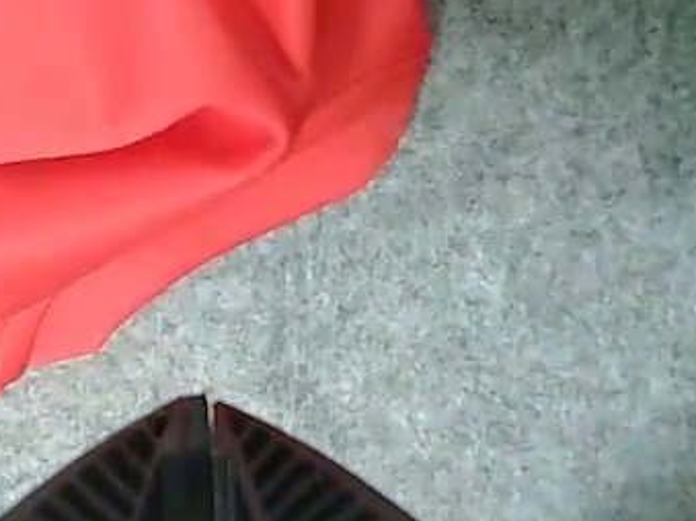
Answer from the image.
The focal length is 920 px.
By my estimate, point (x=639, y=464) is twenty-four centimetres from the camera.
The distance between the lens and point (x=113, y=267) is twenty-one centimetres.
The Euclidean distance from point (x=113, y=267) to point (x=680, y=378) measures fourteen centimetres.
